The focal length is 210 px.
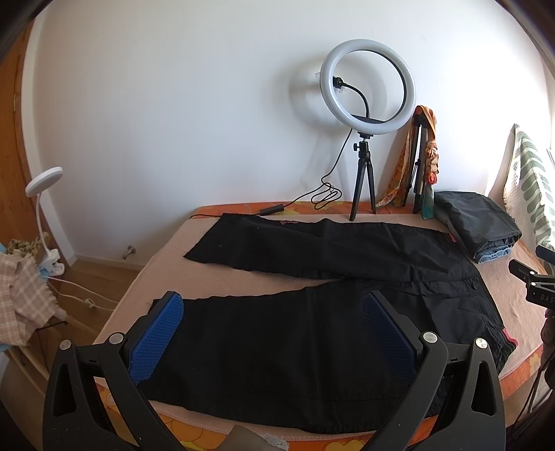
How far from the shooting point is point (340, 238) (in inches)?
18.37

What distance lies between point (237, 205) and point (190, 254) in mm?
261

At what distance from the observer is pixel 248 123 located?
0.56 metres

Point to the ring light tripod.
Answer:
(363, 155)

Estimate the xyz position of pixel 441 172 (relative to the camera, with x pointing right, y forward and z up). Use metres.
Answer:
(0.572, 0.543, 0.198)

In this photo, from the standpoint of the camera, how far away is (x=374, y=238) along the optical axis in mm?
454

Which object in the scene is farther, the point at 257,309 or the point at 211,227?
the point at 211,227

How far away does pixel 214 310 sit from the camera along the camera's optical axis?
32.8 cm

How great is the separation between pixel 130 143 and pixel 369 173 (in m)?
0.80

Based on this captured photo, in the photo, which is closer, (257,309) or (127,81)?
(257,309)

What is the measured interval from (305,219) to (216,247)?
245 mm

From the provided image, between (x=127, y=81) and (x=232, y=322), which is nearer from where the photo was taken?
(x=232, y=322)

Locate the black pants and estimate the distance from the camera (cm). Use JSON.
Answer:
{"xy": [312, 305], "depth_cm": 32.0}

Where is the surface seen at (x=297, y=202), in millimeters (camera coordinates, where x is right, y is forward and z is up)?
(74, 659, 86)

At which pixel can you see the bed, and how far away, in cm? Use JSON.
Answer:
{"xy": [194, 278], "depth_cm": 41.0}

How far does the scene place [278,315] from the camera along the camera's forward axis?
0.31 m

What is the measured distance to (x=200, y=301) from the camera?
34.9 cm

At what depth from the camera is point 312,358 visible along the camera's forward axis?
245 mm

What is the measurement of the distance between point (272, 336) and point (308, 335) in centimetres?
5.1

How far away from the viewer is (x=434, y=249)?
0.39 metres
